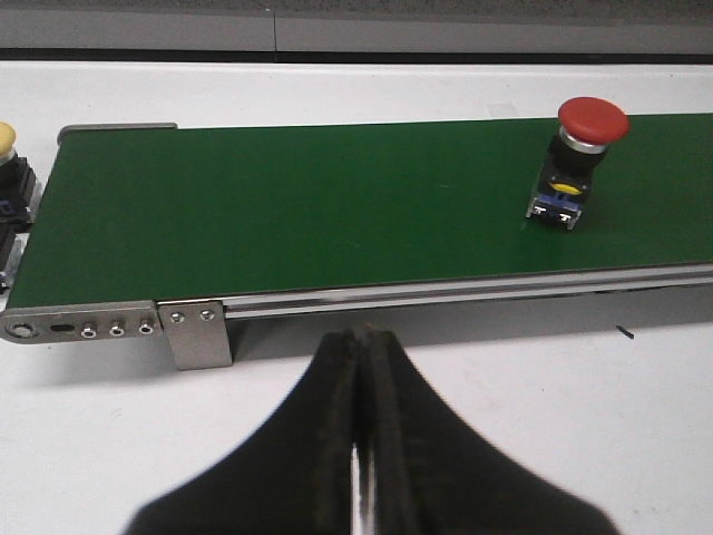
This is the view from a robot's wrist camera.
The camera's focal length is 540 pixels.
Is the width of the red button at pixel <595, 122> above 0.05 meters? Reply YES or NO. NO.
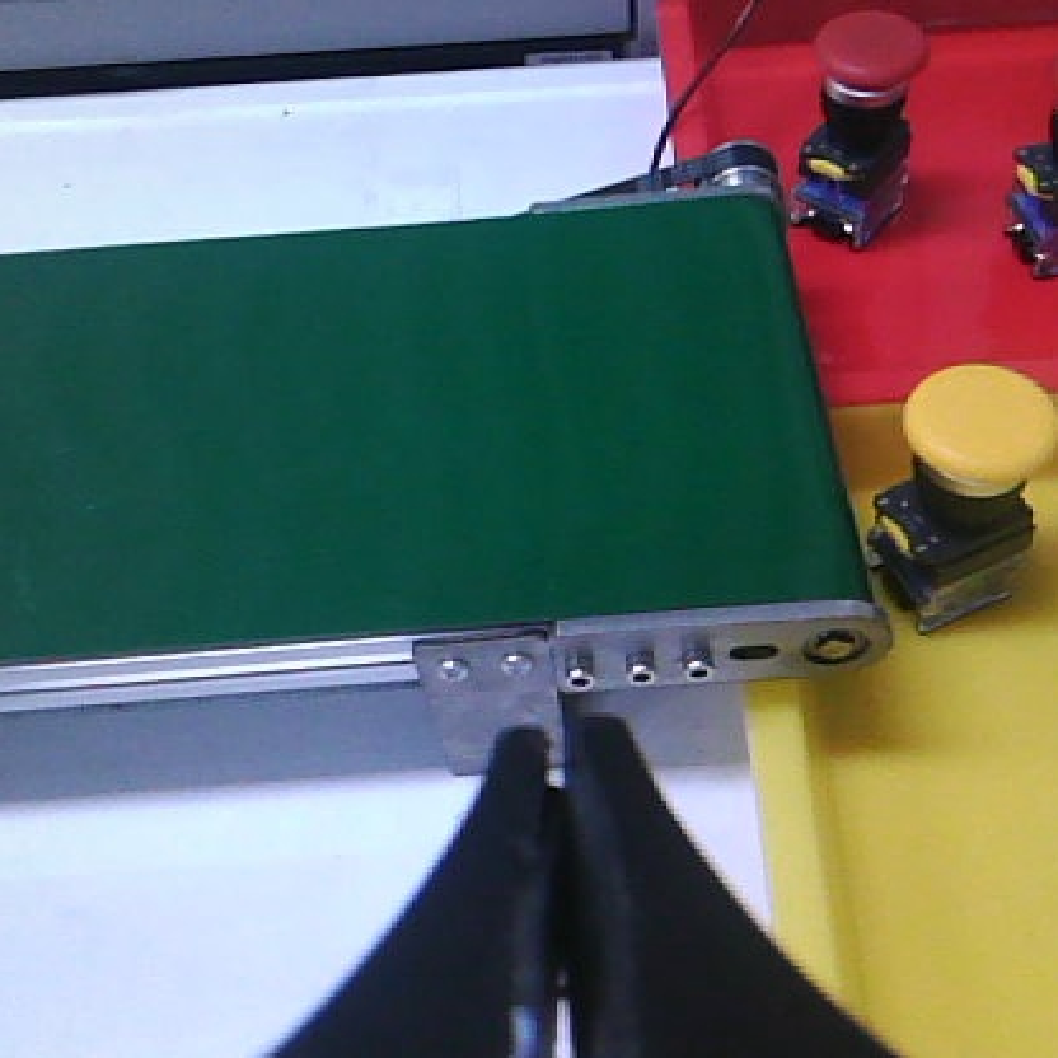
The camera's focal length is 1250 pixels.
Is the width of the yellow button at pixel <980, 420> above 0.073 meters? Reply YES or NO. NO.
